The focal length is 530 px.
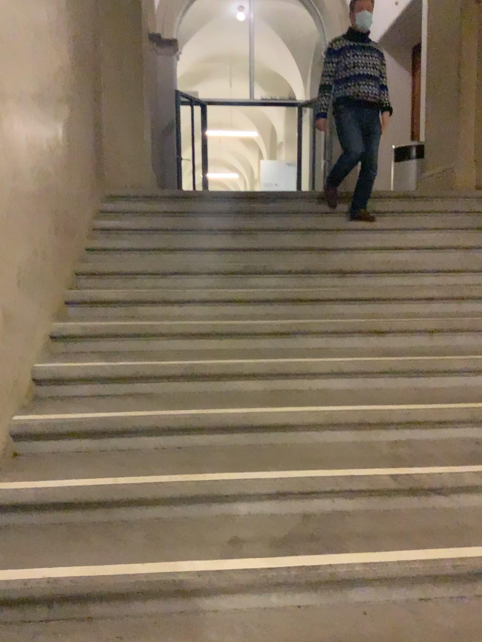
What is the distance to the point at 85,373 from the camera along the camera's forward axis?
2.57 meters

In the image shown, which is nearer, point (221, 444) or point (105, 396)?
point (221, 444)

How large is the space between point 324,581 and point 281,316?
1.59 metres

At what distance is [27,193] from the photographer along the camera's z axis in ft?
8.04

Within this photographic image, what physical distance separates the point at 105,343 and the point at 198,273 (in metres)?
0.90

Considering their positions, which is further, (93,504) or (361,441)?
(361,441)

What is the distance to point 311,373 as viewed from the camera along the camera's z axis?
2.64 m

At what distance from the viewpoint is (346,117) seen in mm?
4121

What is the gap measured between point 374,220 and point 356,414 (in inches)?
89.2

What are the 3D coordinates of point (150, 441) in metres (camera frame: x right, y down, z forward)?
(-0.38, 0.54, 2.24)

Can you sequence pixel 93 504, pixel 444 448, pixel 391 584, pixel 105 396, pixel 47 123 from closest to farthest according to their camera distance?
pixel 391 584 → pixel 93 504 → pixel 444 448 → pixel 105 396 → pixel 47 123

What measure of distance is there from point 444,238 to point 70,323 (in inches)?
107

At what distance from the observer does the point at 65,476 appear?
2.02m

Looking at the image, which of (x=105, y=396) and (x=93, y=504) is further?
(x=105, y=396)

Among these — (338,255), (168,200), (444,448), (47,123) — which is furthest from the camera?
(168,200)

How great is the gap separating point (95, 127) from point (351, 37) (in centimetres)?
207

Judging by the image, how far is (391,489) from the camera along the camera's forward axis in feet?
6.72

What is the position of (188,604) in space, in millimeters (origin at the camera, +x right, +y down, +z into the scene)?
(-162, 914, 1676)

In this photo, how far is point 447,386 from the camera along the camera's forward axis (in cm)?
256

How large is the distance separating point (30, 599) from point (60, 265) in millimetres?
1843

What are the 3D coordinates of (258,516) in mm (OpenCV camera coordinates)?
(69, 753, 1979)

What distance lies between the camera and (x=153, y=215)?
4258mm

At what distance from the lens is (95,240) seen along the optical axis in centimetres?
374
